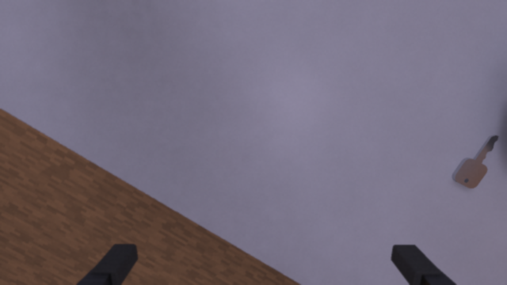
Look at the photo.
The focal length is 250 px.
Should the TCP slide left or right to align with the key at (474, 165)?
My answer: right.
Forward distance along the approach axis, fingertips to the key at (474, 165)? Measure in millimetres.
119 mm from the fingertips.
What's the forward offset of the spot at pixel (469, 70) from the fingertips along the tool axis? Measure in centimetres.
About 12.5 cm, forward only.
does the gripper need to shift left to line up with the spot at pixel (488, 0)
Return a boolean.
false
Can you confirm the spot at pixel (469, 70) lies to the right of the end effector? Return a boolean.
true
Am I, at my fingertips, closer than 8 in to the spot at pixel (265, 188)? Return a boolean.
true
